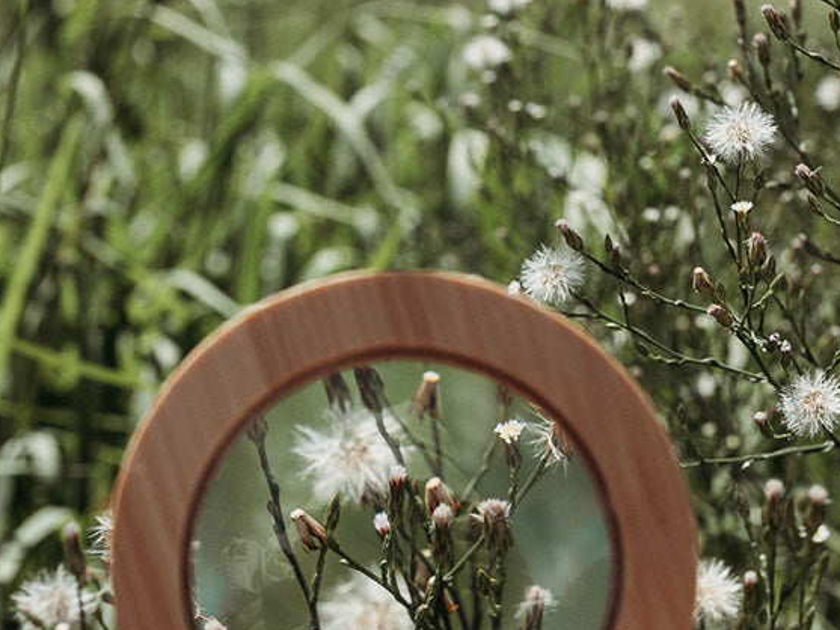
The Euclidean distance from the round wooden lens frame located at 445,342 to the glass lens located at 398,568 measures 5 cm.
